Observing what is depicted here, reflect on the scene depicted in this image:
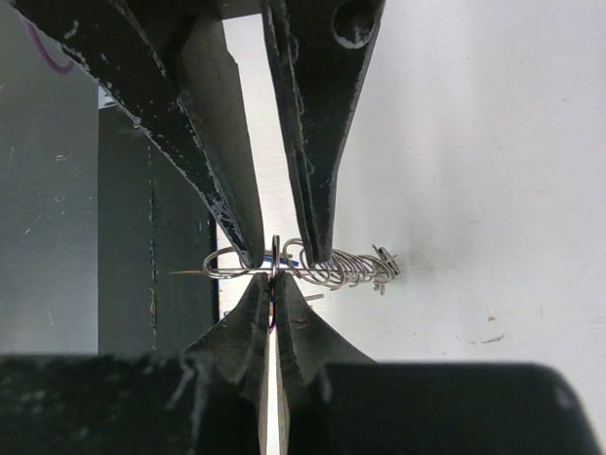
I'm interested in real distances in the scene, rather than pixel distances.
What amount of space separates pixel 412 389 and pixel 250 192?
0.11 meters

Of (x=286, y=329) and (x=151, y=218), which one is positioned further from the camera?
(x=151, y=218)

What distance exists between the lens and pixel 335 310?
368 millimetres

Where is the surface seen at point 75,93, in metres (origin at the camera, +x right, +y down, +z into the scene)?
(-0.257, -0.152, 0.459)

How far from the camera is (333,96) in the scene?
0.09 m

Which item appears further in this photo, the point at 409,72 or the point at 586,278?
the point at 409,72

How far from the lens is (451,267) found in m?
0.35

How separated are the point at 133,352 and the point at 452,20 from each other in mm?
428

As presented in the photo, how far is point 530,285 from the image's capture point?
34.0 cm

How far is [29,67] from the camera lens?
0.48 meters

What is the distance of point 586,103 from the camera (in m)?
0.35

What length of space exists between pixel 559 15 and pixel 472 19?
6.6cm

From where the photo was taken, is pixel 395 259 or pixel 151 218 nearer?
pixel 395 259

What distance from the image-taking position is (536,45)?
1.182 feet

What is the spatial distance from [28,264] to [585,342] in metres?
0.53

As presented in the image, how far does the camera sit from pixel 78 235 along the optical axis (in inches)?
17.14

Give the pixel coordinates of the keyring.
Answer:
(333, 270)

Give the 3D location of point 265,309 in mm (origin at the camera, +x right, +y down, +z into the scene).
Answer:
(-10, 21, 107)
